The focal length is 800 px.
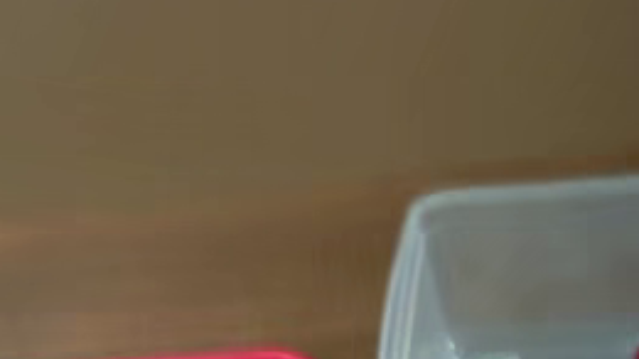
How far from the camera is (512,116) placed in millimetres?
596

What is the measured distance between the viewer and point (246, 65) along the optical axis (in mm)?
596

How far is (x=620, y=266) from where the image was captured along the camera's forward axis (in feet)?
1.338

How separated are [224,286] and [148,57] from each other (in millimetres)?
184

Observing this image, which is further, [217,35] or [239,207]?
[239,207]

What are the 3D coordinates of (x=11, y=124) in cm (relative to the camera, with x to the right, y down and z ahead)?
(-25.0, -4.5, 64.2)

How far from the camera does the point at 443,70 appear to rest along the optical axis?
58.3 centimetres

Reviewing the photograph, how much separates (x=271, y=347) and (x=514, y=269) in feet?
0.518

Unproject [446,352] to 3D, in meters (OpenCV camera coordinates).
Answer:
(0.069, 0.095, 0.435)

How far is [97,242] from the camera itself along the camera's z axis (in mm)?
632

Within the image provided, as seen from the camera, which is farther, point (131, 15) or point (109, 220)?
point (109, 220)

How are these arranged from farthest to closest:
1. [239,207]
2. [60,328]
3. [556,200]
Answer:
1. [239,207]
2. [60,328]
3. [556,200]

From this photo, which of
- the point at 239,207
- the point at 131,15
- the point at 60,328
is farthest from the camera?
the point at 239,207

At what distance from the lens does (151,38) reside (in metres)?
0.592

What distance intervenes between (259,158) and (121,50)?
0.440 ft

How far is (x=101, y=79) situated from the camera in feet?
2.015

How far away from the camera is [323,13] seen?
570 millimetres

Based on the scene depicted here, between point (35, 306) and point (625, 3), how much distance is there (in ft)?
1.524

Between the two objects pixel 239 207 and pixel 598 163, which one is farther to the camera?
pixel 239 207

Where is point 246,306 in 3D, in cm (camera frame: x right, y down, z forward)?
(-4.8, 8.4, 52.6)

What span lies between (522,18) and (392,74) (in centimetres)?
9.9

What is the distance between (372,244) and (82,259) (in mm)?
228

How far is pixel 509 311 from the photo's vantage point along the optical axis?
0.438 m
